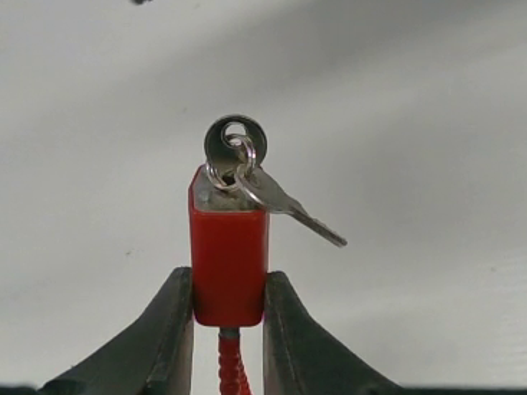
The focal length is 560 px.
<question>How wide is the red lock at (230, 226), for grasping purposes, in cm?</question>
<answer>1.7 cm</answer>
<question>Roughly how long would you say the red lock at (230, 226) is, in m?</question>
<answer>0.032 m</answer>
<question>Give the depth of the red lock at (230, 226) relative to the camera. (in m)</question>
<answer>0.120 m</answer>
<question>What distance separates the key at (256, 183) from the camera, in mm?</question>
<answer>124 mm</answer>
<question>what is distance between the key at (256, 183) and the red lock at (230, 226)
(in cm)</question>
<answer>1.2 cm</answer>
